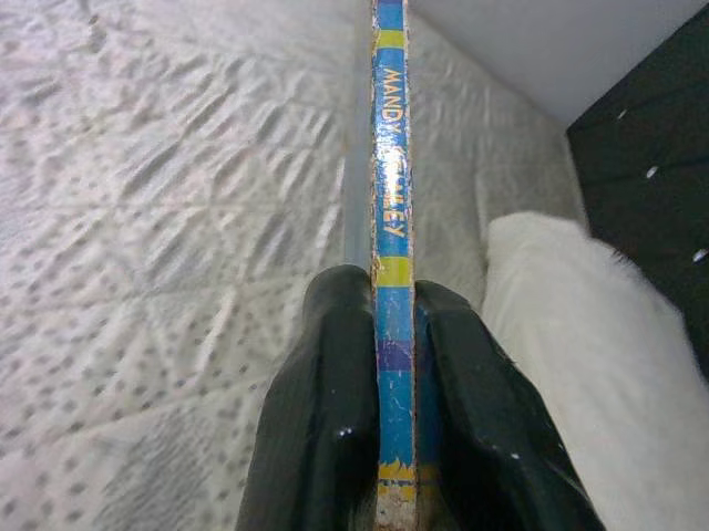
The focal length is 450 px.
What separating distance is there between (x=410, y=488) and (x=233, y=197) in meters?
0.49

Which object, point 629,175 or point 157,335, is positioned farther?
point 629,175

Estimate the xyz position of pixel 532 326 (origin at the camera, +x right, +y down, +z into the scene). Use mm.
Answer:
(206, 73, 541)

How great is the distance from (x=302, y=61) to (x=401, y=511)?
79.5cm

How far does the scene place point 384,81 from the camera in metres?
0.09

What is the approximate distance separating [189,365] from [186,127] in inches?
11.65

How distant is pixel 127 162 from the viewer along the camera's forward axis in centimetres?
46.5

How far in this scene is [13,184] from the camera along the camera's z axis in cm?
39.3

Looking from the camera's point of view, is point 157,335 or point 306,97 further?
point 306,97

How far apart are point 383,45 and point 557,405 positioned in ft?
1.47

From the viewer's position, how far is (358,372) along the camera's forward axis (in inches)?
2.40

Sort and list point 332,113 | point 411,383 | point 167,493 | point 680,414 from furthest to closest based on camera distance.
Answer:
point 332,113
point 680,414
point 167,493
point 411,383

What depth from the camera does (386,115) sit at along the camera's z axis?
0.298 ft

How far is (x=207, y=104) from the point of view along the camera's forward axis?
0.57 meters

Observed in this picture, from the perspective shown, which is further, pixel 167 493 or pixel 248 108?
pixel 248 108

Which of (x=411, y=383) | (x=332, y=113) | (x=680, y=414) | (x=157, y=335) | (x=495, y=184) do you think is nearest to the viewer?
(x=411, y=383)

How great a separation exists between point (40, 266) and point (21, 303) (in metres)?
0.04

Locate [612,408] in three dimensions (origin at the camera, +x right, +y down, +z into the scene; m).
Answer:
(0.250, 0.141, 0.447)

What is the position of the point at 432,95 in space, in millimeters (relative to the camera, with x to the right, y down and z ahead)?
(155, -364, 960)

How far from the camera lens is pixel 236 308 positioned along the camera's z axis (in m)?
0.44

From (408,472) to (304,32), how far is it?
87.8 cm

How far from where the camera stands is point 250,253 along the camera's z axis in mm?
486

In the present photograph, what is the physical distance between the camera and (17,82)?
0.45 m
